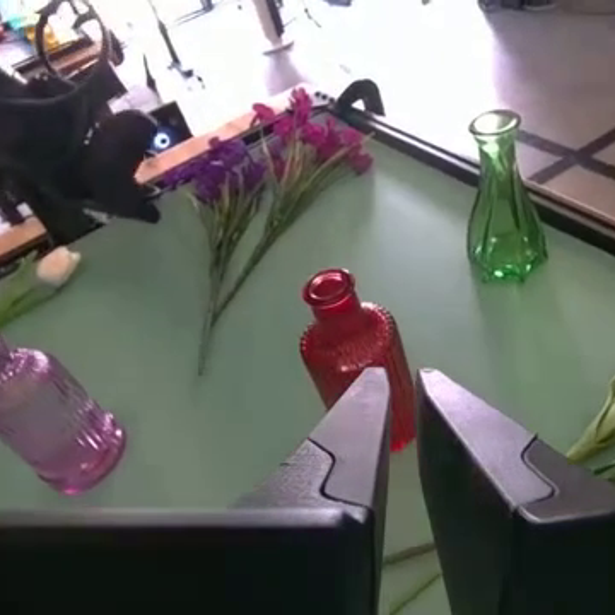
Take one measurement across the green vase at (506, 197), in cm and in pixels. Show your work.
Real size ≈ 13.2 cm
Edges: (506, 110), (506, 279)
Size in the image = 279 - 110 = 169 px
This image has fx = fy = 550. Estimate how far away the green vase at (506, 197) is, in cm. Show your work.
Depth = focal length × real size / size in the image = 550 × 13.2 / 169 = 43.0 cm
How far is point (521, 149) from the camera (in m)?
2.267
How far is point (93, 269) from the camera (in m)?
0.641
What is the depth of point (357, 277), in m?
0.509
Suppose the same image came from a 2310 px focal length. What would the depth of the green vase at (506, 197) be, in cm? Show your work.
Depth = focal length × real size / size in the image = 2310 × 13.2 / 169 = 180.4 cm
